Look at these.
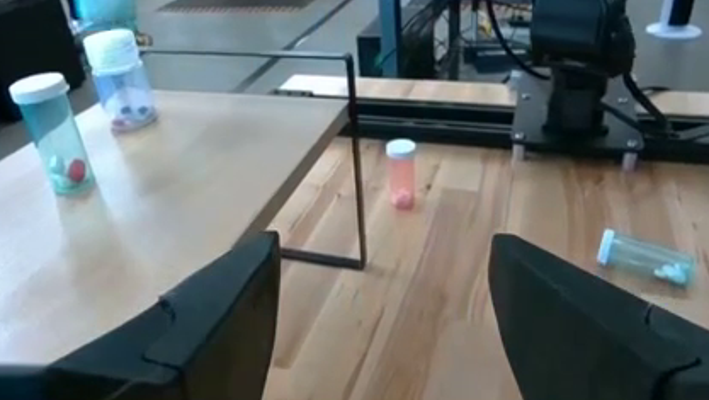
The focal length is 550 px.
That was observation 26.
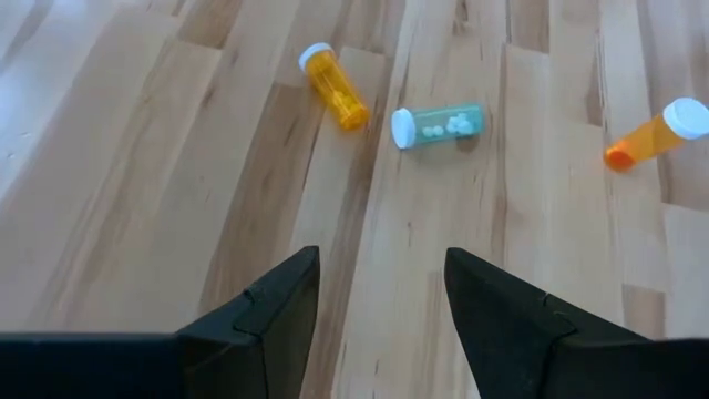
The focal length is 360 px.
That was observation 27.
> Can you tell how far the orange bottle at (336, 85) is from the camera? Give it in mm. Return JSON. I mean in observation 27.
{"estimate_mm": 260}
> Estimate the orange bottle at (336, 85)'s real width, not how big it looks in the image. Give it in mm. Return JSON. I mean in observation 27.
{"estimate_mm": 26}
